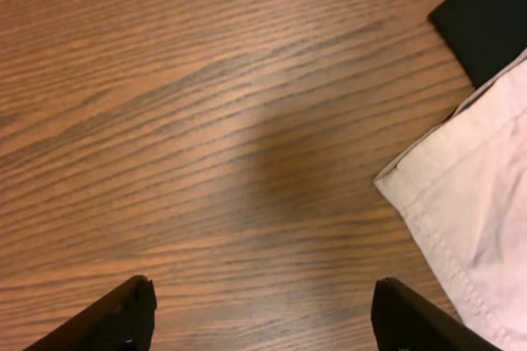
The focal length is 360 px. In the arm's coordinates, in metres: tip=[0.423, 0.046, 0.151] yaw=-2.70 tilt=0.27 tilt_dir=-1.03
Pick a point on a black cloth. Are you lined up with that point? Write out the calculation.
Black cloth: pixel (511, 2)
Spot straight below the gripper: (269, 179)
Offset right in the picture ~ 0.147 m
Offset up in the picture ~ 0.115 m
Picture right, in the arm's axes = (cos(yaw), sin(yaw)) = (cos(-2.70), sin(-2.70)) = (-0.904, -0.427)
Picture up, in the arm's axes = (-sin(yaw), cos(yaw)) = (0.427, -0.904)
Move = offset right * picture right + offset up * picture up = 0.147 * (-0.904, -0.427) + 0.115 * (0.427, -0.904) = (-0.084, -0.167) m
Goal = tip + move = (0.423, 0.046) + (-0.084, -0.167) = (0.339, -0.121) m
Distance to move = sqrt((-0.084)**2 + (-0.167)**2) = 0.187 m
Lined up (within 0.02 m)? 0.187 >= 0.02, so no
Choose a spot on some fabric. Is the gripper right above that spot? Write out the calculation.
Fabric: pixel (499, 189)
Spot straight below the gripper: (269, 179)
Offset right in the picture ~ 0.153 m
Offset up in the picture ~ -0.002 m
Picture right, in the arm's axes = (cos(yaw), sin(yaw)) = (cos(-2.70), sin(-2.70)) = (-0.904, -0.427)
Picture up, in the arm's axes = (-sin(yaw), cos(yaw)) = (0.427, -0.904)
Move = offset right * picture right + offset up * picture up = 0.153 * (-0.904, -0.427) + (-0.002) * (0.427, -0.904) = (-0.139, -0.064) m
Goal = tip + move = (0.423, 0.046) + (-0.139, -0.064) = (0.284, -0.018) m
Distance to move = sqrt((-0.139)**2 + (-0.064)**2) = 0.153 m
Lined up (within 0.02 m)? 0.153 >= 0.02, so no
